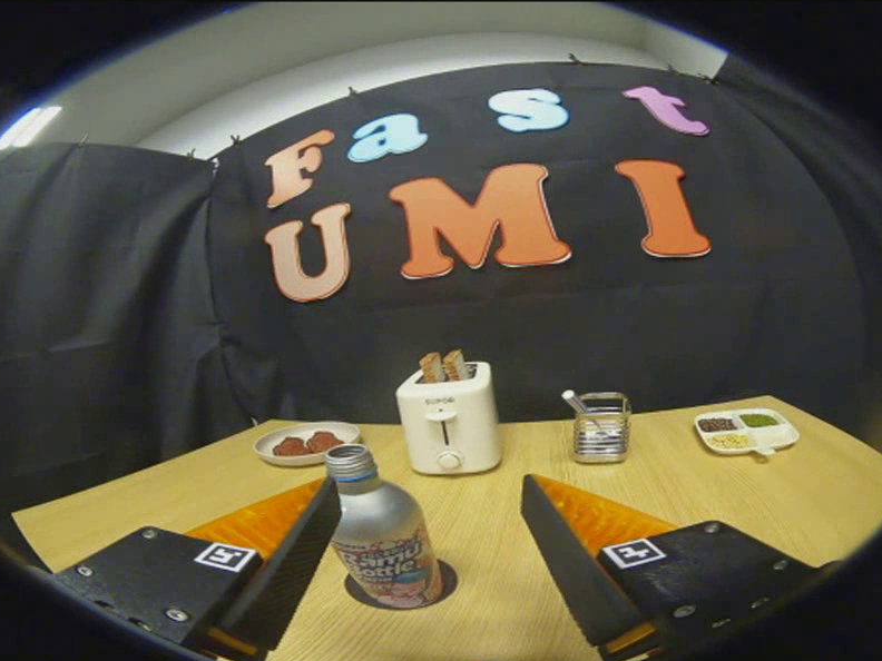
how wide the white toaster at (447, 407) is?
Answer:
12.8 cm
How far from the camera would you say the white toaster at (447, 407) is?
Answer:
47.8 cm
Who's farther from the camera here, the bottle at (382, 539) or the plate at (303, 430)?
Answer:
the plate
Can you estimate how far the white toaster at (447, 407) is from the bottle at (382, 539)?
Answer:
29.2 cm
